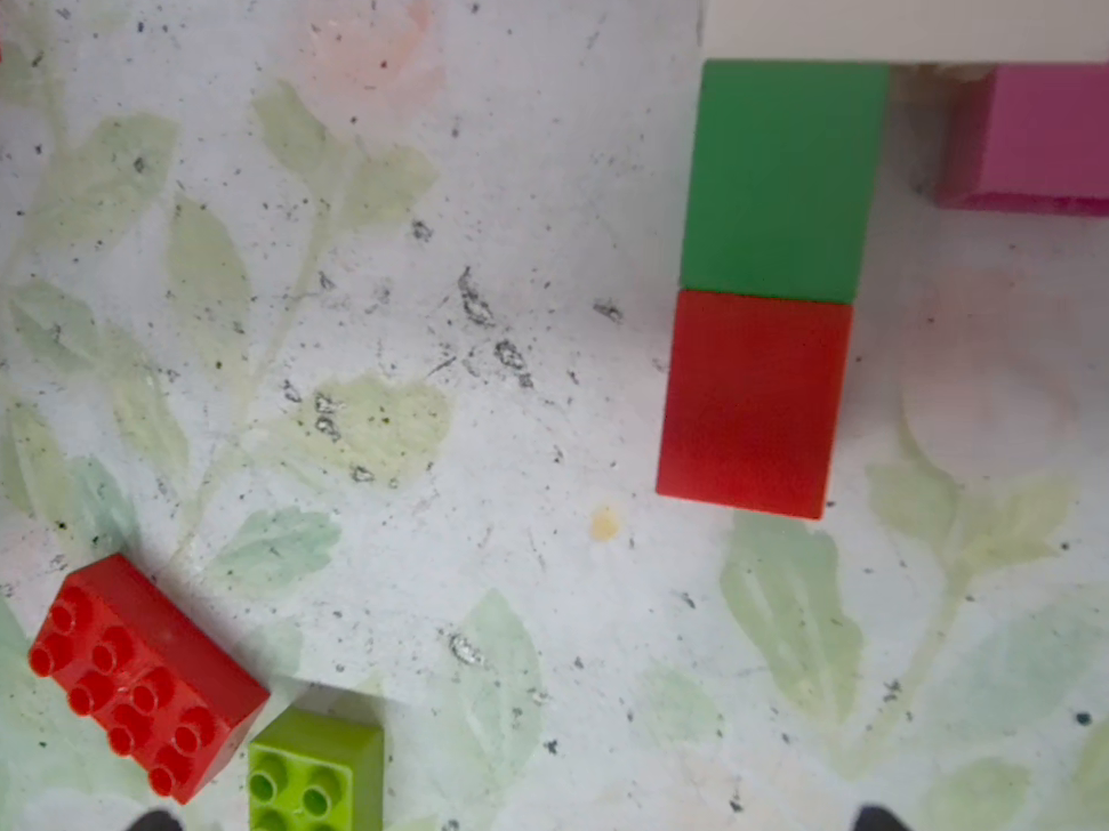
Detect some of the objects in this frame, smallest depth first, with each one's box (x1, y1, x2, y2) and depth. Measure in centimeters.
1. green toy brick: [681, 60, 890, 304], 13.8 cm
2. red toy brick: [657, 290, 852, 519], 14.5 cm
3. red toy brick: [30, 555, 268, 804], 21.3 cm

